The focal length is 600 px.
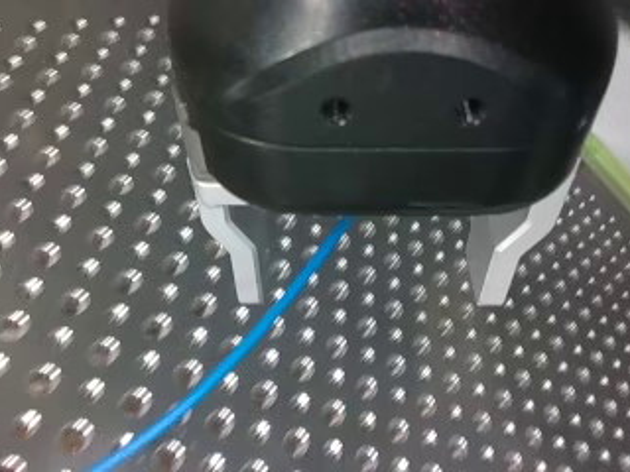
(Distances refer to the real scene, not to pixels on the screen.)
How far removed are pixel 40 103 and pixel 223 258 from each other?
0.318 ft

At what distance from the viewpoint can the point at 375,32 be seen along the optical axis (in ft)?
0.231

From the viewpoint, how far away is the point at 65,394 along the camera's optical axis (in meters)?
0.183

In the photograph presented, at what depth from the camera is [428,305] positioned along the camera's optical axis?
0.909 feet

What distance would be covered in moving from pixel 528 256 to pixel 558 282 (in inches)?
0.87

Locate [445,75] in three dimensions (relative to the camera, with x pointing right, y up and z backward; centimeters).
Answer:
(1.6, 2.0, -7.3)

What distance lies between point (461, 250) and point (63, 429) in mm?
209

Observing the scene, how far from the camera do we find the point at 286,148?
3.26 inches

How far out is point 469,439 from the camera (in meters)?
0.242

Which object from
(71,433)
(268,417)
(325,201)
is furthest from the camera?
(268,417)

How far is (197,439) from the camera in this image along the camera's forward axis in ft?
0.629

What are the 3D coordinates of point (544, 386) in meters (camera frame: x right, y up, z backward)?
(0.109, -0.072, -0.281)

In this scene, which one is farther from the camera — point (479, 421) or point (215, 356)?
point (479, 421)

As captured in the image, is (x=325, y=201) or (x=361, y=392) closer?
(x=325, y=201)

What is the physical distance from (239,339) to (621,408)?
0.204 m

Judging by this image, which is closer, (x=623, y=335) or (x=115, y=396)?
(x=115, y=396)

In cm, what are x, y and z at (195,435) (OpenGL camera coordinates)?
(-3.8, -6.4, -19.2)

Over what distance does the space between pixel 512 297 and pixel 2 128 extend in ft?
0.804

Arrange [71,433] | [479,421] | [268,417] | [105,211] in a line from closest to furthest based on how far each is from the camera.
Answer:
[71,433] < [268,417] < [105,211] < [479,421]

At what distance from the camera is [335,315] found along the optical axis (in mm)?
252

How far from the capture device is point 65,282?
0.204 m

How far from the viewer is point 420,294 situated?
0.282 metres

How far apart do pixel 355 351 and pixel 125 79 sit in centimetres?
15.9
